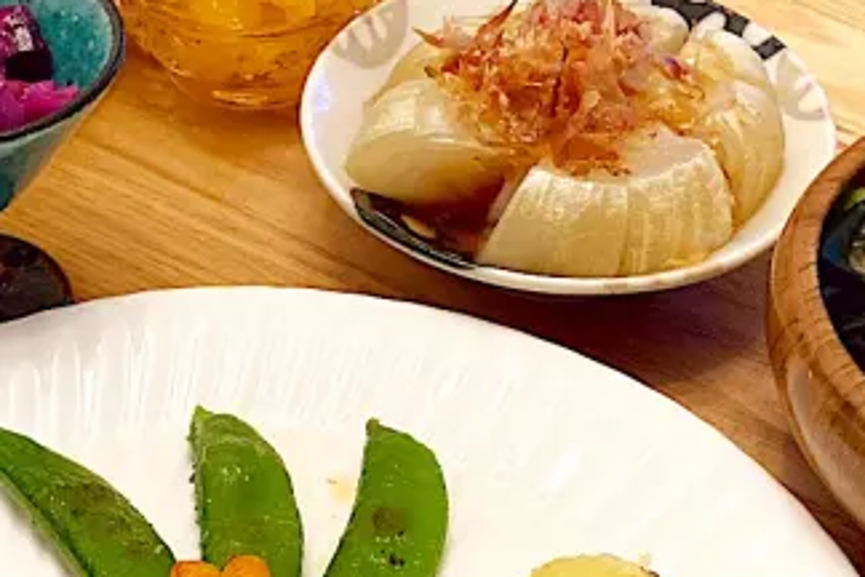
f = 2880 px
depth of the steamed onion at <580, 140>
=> 23in.
